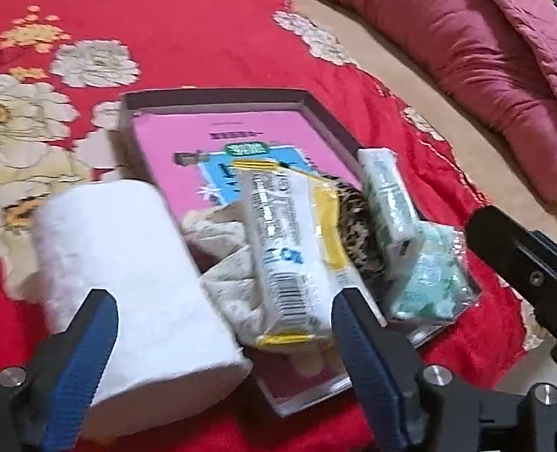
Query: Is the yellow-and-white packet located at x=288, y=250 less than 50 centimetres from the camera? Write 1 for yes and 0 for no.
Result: 1
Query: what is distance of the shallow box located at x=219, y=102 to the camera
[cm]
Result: Somewhere near 41 centimetres.
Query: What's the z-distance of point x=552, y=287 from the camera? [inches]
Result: Roughly 4 inches.
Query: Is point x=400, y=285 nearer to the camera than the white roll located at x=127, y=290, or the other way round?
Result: The white roll located at x=127, y=290.
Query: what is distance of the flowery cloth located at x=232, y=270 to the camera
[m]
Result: Depth: 0.21 metres.
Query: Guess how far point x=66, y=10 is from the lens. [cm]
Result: Somewhere near 48 centimetres.
